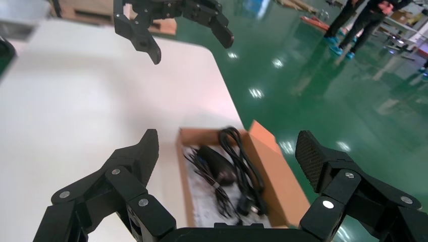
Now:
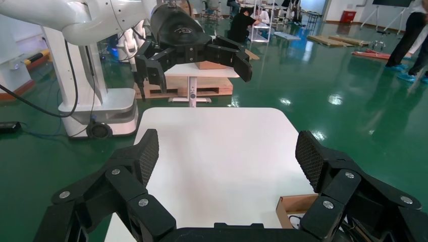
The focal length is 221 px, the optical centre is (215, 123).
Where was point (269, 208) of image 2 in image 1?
[170, 140]
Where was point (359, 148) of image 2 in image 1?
[284, 106]
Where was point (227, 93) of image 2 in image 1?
[170, 32]
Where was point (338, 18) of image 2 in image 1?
out of view
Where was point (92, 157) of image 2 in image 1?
out of view
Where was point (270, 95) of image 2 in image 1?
[215, 43]
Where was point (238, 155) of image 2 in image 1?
[151, 86]
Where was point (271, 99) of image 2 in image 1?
[216, 47]
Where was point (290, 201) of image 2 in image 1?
[190, 134]
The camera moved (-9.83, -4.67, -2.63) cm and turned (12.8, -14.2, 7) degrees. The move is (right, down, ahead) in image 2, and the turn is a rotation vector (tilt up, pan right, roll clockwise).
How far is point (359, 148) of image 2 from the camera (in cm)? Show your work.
Match in image 1: (284, 106)
Lens distortion: small
With the camera's turn undone = (284, 106) rotated by (-12.8, 14.2, -7) degrees = (351, 144)
Shift in x = 351 - 359 = -8 px, too small to triangulate
Depth ~ 213.0 cm
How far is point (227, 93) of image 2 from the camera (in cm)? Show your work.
Match in image 1: (170, 32)
Lens distortion: small
With the camera's turn undone = (170, 32) rotated by (-12.8, 14.2, -7) degrees = (220, 90)
Shift in x = 220 - 227 = -7 px, too small to triangulate
Depth ~ 301.6 cm
